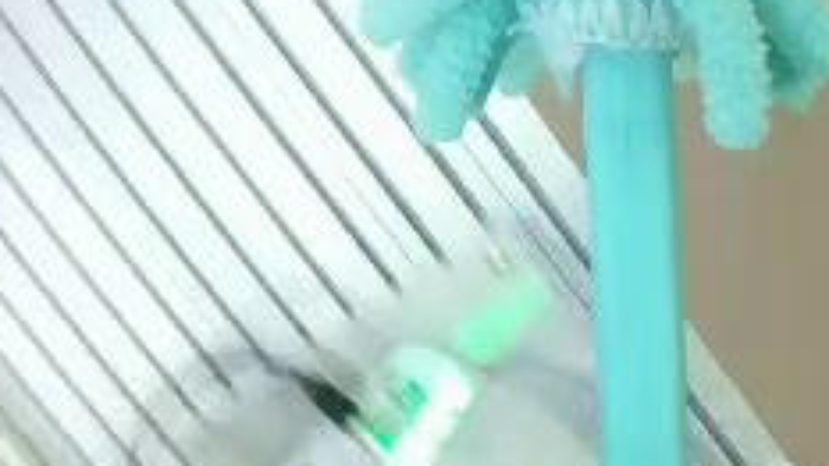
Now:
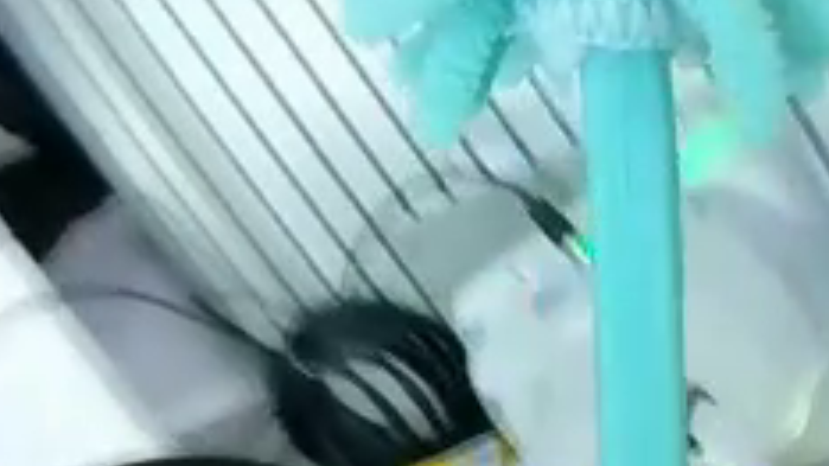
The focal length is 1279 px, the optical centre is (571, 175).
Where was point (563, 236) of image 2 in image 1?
[349, 420]
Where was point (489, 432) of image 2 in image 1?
out of view
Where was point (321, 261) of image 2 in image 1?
out of view
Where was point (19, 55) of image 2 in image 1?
out of view
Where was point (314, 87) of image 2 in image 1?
[87, 284]
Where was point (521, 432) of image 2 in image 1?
out of view
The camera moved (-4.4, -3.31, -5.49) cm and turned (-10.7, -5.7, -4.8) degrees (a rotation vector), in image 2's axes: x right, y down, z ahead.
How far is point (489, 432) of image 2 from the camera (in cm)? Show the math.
Match in image 1: out of view, so can't triangulate
Depth by eye ~ 78.7 cm
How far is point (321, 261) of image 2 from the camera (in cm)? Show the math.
Match in image 1: out of view, so can't triangulate
Depth by eye ~ 77.9 cm
